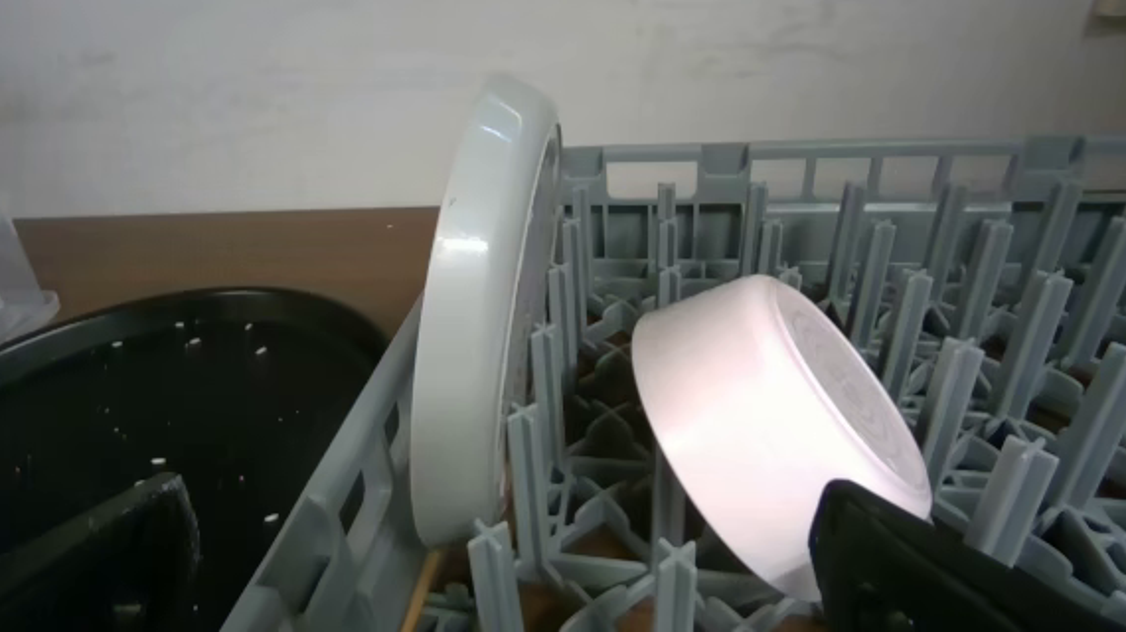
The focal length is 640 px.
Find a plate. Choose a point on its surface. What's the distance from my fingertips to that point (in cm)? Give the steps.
Where the fingertips would meet: at (492, 509), depth: about 9.5 cm
Plate: at (484, 318), depth: about 19.9 cm
Ahead = object depth - fingertip depth = 19.9 - 9.5 = 10.4 cm
Right of the fingertips: about -0.3 cm
Down from the fingertips: about -2.1 cm
Distance = sqrt(ahead^2 + right^2 + down^2) = sqrt(10.4^2 + (-0.3)^2 + (-2.1)^2) = 10.6 cm
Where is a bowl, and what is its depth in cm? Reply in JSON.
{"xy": [777, 423], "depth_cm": 19.8}
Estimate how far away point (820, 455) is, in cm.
19.3
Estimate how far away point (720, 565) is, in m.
0.257
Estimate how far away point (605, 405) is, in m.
0.331
